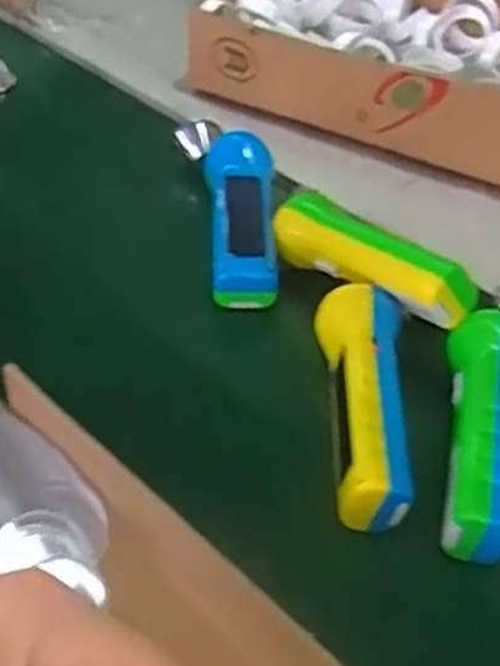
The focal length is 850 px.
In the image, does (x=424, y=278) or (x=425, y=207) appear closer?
(x=424, y=278)

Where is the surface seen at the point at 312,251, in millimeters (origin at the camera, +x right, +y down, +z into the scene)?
(43, -54, 581)

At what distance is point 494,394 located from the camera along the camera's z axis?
0.467 metres

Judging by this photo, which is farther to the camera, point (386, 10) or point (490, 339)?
point (386, 10)

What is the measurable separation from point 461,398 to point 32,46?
64.2cm

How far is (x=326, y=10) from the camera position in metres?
0.809

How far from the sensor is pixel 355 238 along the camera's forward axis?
0.554 m

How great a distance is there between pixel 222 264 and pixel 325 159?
0.660 ft

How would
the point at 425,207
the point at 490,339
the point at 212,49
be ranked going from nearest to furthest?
1. the point at 490,339
2. the point at 425,207
3. the point at 212,49

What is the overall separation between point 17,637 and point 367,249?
39.3 centimetres

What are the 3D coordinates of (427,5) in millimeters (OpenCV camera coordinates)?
(176, -319, 855)

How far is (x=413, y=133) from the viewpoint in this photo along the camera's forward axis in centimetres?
70.4

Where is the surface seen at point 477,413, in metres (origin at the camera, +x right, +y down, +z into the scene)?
(0.126, 0.044, 0.462)

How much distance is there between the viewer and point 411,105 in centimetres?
69.5

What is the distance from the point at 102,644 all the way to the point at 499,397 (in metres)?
0.325

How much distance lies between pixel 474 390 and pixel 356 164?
0.987 ft

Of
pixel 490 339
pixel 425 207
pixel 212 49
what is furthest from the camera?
pixel 212 49

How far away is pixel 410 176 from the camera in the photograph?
696 millimetres

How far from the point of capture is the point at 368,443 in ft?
1.463

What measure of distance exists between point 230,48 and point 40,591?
2.110 feet

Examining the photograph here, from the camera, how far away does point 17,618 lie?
0.192 meters

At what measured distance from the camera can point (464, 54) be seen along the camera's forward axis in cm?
80.5
